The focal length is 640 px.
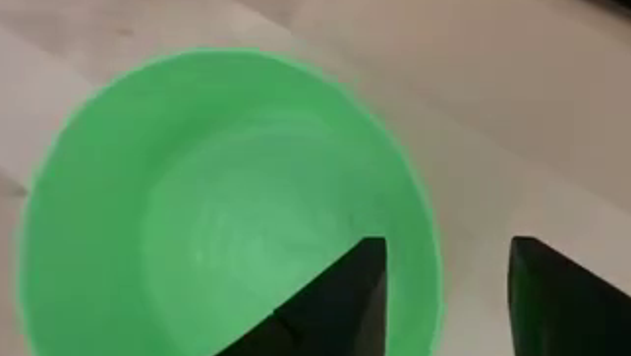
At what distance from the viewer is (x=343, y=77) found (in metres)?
0.21

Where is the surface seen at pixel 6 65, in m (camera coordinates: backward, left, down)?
(-0.251, 0.114, -0.042)

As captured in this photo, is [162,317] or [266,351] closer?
[266,351]

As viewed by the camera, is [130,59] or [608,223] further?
[130,59]

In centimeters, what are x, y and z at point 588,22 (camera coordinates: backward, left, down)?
(-19.3, -8.7, -5.0)

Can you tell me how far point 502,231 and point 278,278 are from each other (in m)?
0.08

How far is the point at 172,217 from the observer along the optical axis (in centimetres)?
22.5

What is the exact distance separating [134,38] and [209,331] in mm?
107

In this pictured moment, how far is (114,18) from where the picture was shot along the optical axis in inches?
9.39

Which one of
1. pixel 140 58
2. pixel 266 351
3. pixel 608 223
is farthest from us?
pixel 140 58

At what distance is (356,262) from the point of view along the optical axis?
94mm

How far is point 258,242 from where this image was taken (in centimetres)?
21.9

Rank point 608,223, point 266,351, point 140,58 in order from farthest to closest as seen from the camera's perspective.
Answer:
point 140,58
point 608,223
point 266,351

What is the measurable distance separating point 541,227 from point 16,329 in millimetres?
194

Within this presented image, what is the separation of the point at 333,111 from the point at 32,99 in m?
0.12

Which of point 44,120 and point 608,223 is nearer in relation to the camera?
point 608,223

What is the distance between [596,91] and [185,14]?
0.14 m

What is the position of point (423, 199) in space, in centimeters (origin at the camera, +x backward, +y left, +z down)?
(-20.3, -3.5, 0.7)

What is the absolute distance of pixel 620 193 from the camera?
19.0 cm

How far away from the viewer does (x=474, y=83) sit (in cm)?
20.3

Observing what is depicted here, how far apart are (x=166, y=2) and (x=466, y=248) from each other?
0.14 m

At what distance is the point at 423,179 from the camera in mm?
208

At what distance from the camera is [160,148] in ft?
0.71
